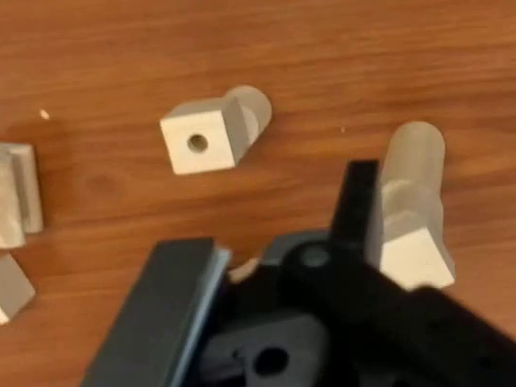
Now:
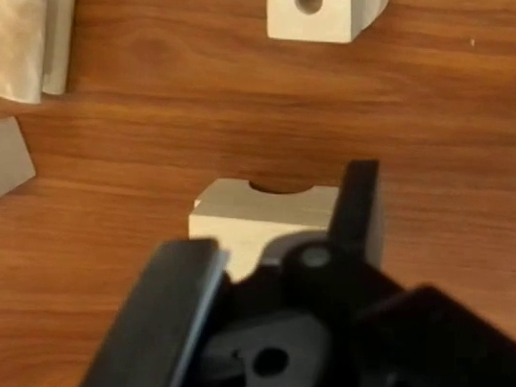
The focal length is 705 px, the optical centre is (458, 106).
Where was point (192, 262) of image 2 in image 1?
on the gripper
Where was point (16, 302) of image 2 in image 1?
out of view
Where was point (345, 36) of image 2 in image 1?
[230, 163]
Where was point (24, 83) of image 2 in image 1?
[10, 232]
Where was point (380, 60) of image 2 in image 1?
[277, 155]
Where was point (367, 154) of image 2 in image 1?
[285, 227]
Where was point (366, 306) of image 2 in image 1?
on the gripper
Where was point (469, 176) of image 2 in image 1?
hidden
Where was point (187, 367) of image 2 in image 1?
on the gripper
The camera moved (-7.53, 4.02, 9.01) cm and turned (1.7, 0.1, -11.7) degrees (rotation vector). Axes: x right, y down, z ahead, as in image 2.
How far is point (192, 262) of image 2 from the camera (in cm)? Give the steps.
Match in image 1: it moves with the camera, so can't triangulate
Depth ≈ 10.9 cm
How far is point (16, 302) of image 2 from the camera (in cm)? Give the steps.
Match in image 1: out of view, so can't triangulate
Depth ≈ 35.9 cm
